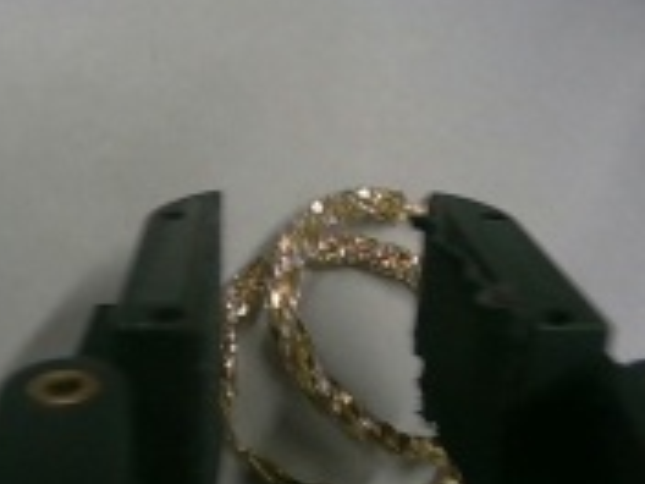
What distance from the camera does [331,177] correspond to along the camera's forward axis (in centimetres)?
13.6

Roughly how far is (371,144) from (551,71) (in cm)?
4.5

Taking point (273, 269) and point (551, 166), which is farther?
point (551, 166)

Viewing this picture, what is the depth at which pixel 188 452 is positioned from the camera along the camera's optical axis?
0.076 m

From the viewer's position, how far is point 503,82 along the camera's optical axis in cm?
15.8

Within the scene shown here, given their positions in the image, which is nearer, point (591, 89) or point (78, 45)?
point (78, 45)

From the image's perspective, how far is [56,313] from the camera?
112 mm

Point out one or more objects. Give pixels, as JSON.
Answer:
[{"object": "gold hoops", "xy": [335, 353]}]

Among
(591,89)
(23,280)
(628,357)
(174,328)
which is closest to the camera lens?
(174,328)

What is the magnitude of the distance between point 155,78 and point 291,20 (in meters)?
0.031

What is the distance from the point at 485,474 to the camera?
82mm

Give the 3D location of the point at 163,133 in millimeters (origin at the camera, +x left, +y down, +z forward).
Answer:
(27, -18, 131)

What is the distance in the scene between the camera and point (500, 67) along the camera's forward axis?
160 millimetres

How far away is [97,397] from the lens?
0.066 m

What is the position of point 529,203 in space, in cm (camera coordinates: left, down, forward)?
(-3.6, -0.7, 14.5)

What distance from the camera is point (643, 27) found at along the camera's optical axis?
6.96 inches

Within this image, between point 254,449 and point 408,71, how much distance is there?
0.258 ft

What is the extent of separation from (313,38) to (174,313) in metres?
0.088
